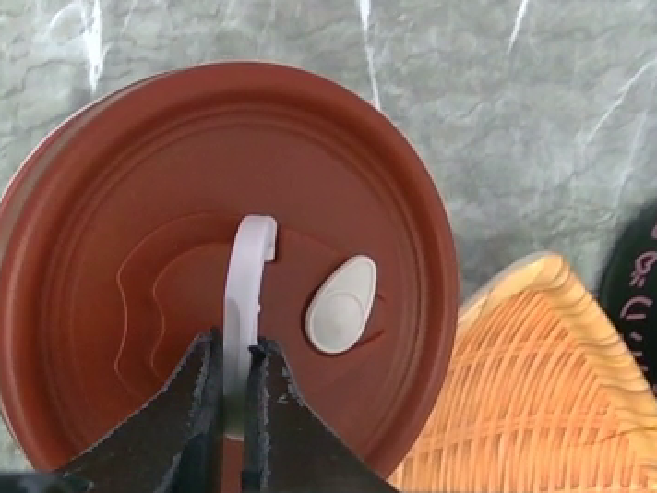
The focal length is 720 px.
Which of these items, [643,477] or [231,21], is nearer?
[231,21]

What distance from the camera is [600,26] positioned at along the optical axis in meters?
0.313

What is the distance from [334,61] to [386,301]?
0.404ft

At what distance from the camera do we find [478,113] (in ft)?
0.955

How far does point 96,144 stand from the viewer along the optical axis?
0.462ft

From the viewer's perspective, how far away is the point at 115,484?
73 millimetres

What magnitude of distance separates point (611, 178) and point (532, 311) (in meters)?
0.106

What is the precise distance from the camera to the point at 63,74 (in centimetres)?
22.8

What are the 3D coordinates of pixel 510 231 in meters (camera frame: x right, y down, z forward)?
(0.073, -0.006, 0.300)

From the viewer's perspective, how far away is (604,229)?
12.58 inches

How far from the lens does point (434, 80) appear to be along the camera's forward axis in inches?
11.12

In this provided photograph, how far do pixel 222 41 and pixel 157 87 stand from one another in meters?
0.110

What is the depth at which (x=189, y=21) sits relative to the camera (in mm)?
244

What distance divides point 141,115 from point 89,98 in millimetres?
99

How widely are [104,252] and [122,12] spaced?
0.119 meters

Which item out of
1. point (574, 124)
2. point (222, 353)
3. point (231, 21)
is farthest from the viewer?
point (574, 124)

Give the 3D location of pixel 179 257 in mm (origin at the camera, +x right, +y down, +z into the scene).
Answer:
(-32, 2, 151)

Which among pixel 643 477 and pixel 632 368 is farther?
pixel 643 477

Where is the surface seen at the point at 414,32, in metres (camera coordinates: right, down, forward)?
(0.032, -0.081, 0.278)

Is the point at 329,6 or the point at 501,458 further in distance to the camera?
the point at 501,458

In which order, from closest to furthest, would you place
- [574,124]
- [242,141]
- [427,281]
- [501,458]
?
1. [242,141]
2. [427,281]
3. [501,458]
4. [574,124]

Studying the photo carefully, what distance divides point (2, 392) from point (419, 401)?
3.82 inches

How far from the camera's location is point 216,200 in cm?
15.3
